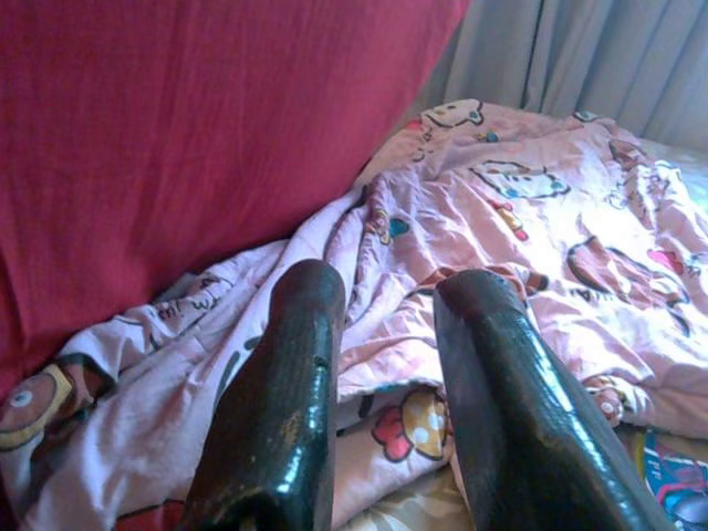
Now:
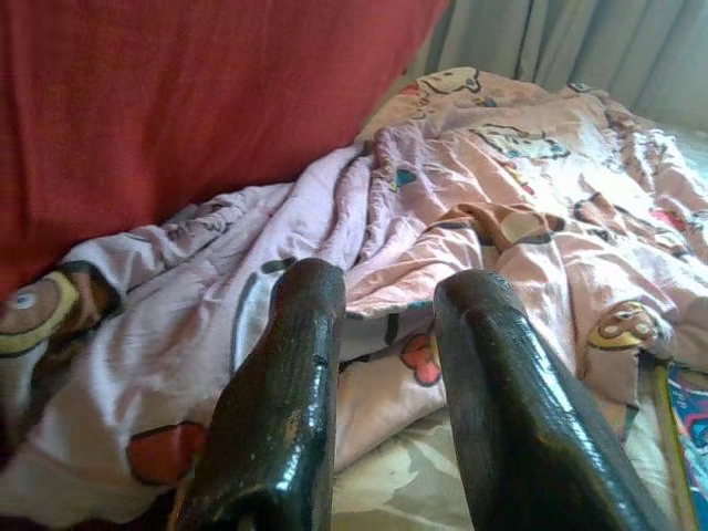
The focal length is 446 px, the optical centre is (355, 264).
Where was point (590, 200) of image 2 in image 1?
[585, 244]
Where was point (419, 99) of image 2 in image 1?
[423, 133]
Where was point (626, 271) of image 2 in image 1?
[603, 337]
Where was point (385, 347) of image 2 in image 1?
[359, 421]
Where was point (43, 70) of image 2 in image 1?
[26, 229]
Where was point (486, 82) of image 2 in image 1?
[489, 114]
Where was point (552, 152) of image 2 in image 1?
[552, 189]
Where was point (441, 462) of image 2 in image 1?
out of view
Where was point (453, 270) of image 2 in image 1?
[426, 343]
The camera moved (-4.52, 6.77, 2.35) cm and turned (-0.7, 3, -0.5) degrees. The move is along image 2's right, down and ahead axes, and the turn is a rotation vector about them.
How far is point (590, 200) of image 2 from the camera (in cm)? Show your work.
In image 1: (585, 244)
Lens distortion: small
Corrected for the turn = (585, 244) rotated by (0.7, -3, 0.5) degrees = (556, 241)
Shift in y = 241 - 200 = 41 px
Pixels from centre = 241 - 264 = -23 px
Depth = (focal length × move down - pixels from centre × move ahead) / shift = (446 × 6.77 - (-23) × 2.35) / 41 = (3019.42 - (-54.05)) / 41 = 3073.47 / 41 = 75.0 cm
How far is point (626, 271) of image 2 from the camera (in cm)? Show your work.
In image 1: (603, 337)
Lens distortion: small
Corrected for the turn = (603, 337) rotated by (0.7, -3, 0.5) degrees = (572, 332)
Shift in y = 332 - 271 = 61 px
Pixels from centre = 332 - 264 = 68 px
Depth = (focal length × move down - pixels from centre × move ahead) / shift = (446 × 6.77 - 68 × 2.35) / 61 = (3019.42 - 159.8) / 61 = 2859.62 / 61 = 46.9 cm
